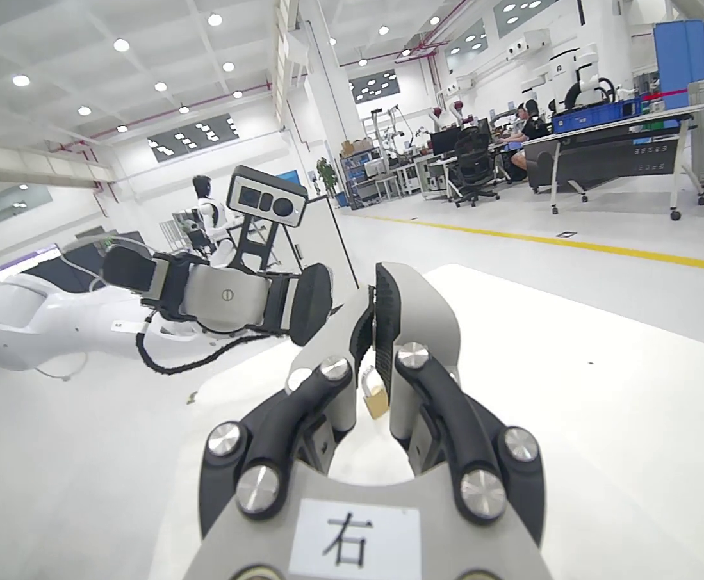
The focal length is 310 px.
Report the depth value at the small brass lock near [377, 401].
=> 363 mm
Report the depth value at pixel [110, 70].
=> 4144 mm
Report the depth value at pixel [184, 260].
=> 226 mm
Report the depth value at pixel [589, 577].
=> 164 mm
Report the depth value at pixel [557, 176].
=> 3051 mm
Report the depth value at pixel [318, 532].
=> 53 mm
